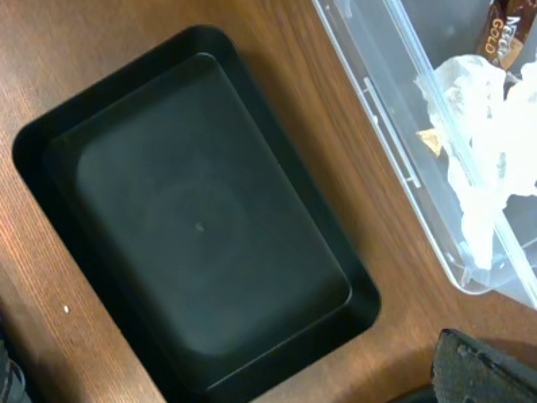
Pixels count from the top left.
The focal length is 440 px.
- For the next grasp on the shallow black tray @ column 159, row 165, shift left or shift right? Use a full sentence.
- The shallow black tray @ column 159, row 165 lies to the gripper's left.
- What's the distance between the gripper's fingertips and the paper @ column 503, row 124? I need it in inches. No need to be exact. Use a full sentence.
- The paper @ column 503, row 124 lies roughly 13 in from the fingertips.
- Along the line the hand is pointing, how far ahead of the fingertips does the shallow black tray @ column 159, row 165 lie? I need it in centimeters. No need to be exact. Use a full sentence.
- Depth-wise, along the approach, the shallow black tray @ column 159, row 165 lies in front of the fingers by 27 cm.
